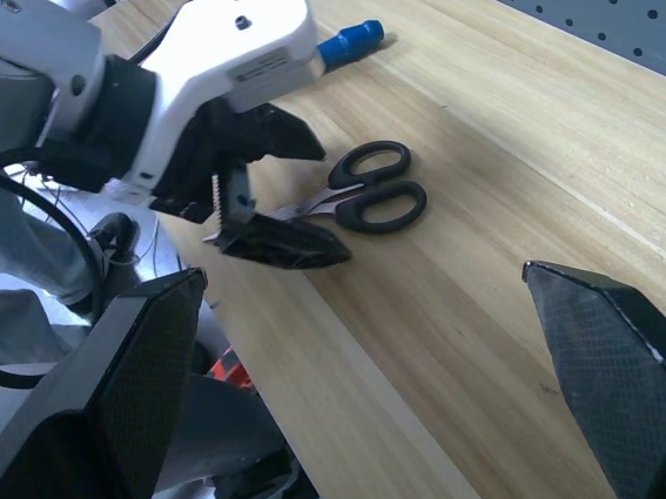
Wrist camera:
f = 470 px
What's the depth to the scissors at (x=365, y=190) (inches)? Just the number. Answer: 11.0
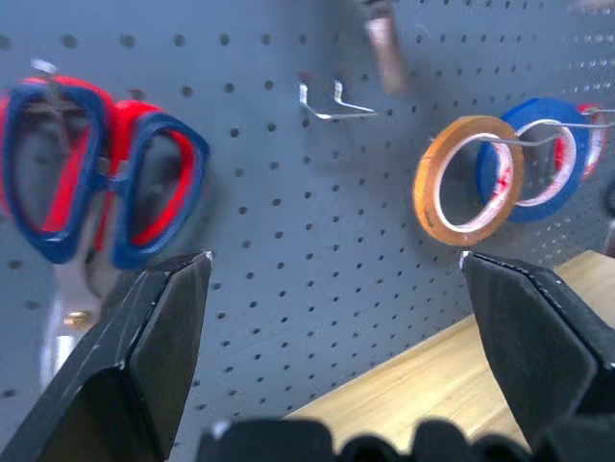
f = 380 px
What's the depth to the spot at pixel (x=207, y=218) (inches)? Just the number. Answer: 9.1
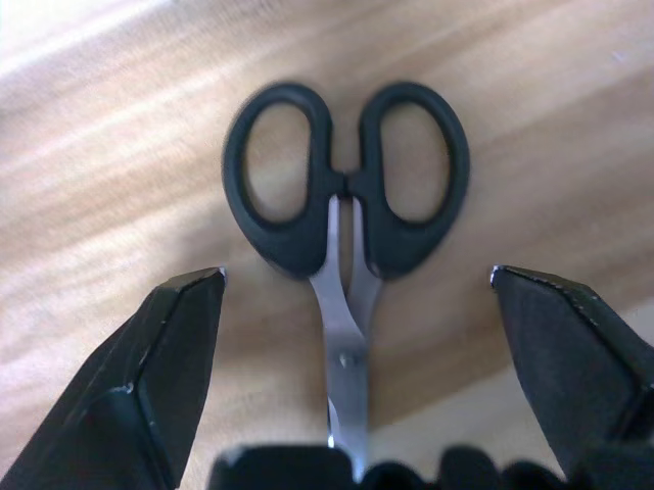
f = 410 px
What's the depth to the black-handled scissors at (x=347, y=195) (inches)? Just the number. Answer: 4.2
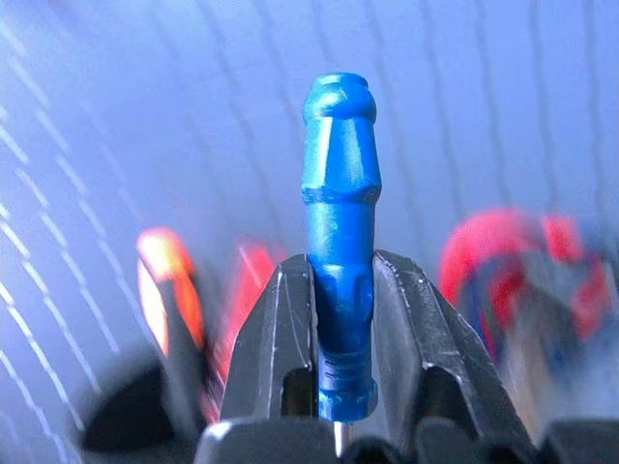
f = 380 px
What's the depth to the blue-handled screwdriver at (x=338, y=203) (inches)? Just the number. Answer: 3.7
